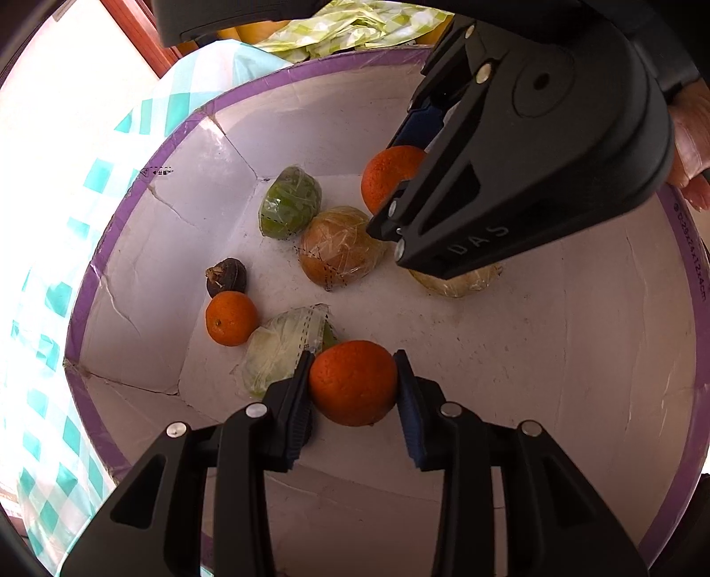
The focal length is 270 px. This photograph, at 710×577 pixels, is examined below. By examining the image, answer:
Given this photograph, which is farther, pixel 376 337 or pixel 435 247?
pixel 376 337

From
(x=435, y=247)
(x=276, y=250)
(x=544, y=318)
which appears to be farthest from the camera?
(x=276, y=250)

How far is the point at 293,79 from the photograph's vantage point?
15.3 centimetres

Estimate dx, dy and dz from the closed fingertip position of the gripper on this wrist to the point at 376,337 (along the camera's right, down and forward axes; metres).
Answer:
(0.014, -0.006, 0.043)

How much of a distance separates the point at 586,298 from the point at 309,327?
185 mm

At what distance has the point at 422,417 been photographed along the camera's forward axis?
0.075 meters

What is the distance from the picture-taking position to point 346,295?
0.625ft

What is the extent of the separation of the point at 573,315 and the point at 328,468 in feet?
0.621

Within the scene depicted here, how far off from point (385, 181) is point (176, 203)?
182mm

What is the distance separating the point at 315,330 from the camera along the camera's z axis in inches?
5.61

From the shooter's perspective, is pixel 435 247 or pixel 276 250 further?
pixel 276 250

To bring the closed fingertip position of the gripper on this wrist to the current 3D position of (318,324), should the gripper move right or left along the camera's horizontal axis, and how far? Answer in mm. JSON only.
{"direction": "left", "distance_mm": 19}

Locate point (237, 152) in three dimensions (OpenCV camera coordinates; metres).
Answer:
(-0.116, -0.139, 0.229)

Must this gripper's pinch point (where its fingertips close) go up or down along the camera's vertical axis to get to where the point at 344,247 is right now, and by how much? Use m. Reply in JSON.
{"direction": "up", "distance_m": 0.063}

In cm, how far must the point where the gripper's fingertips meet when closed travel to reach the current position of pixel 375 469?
7.4

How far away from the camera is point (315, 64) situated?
14.1 cm

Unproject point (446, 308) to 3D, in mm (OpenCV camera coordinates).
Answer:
(59, 10, 168)

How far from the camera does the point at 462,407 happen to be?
76 millimetres

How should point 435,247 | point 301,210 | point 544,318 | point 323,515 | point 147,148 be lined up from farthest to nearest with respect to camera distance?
point 147,148 → point 301,210 → point 544,318 → point 323,515 → point 435,247

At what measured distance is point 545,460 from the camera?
5.0 cm

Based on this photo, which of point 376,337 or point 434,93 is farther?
point 376,337

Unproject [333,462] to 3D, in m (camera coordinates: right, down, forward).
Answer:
(-0.012, 0.107, 0.147)

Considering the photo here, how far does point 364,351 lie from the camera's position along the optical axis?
101 mm

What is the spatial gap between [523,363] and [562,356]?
0.030m

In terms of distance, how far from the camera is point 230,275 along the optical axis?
200 millimetres

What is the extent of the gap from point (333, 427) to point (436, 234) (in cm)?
14.1

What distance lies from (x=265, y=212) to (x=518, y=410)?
0.207 metres
